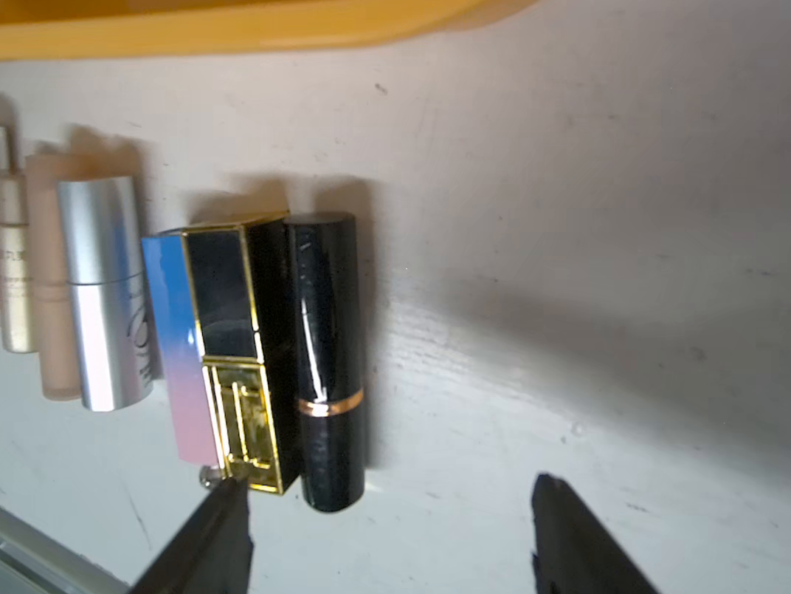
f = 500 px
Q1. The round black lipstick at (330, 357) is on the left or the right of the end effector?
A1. Left.

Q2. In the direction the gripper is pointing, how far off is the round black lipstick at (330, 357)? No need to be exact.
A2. 0.04 meters.

